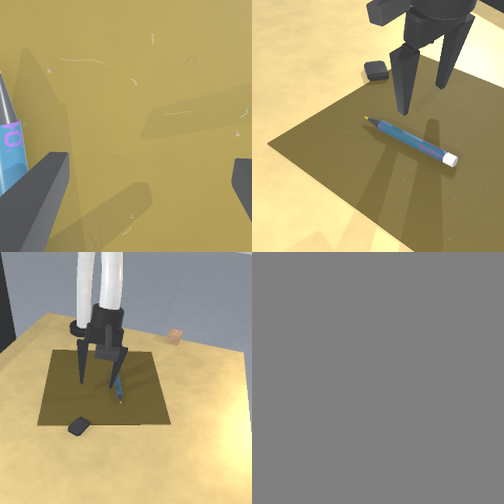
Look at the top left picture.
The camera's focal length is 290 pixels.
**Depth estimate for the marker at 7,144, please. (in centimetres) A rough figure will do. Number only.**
12

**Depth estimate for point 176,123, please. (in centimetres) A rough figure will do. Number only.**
14

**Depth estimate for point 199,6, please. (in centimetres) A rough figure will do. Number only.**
13

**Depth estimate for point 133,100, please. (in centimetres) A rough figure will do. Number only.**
13

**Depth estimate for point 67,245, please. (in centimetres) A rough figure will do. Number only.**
14

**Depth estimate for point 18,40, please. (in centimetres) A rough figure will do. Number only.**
12

